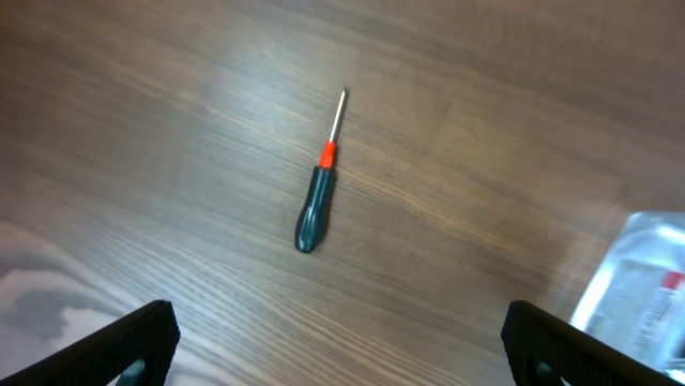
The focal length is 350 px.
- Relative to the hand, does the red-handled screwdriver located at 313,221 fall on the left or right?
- left
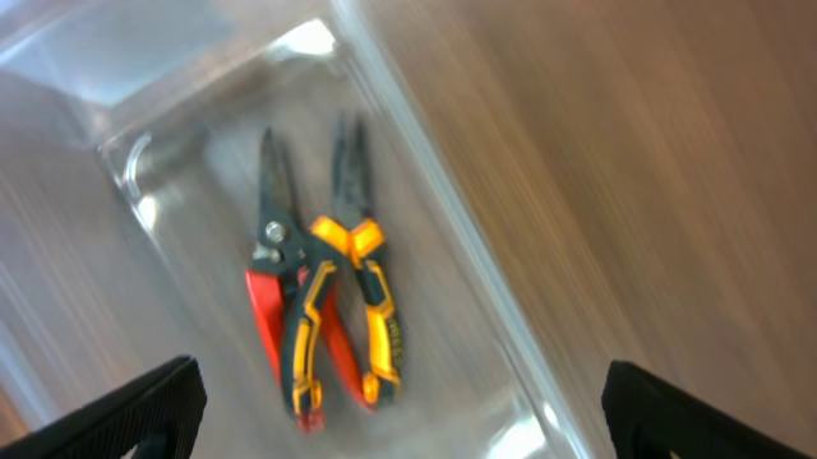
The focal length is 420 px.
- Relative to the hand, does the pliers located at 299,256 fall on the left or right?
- left
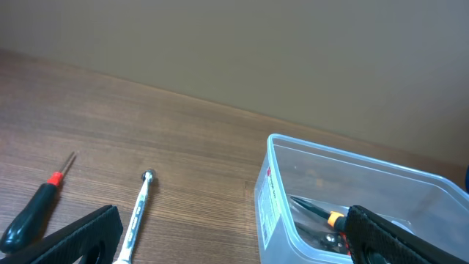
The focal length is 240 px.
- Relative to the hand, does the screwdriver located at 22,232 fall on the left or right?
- left
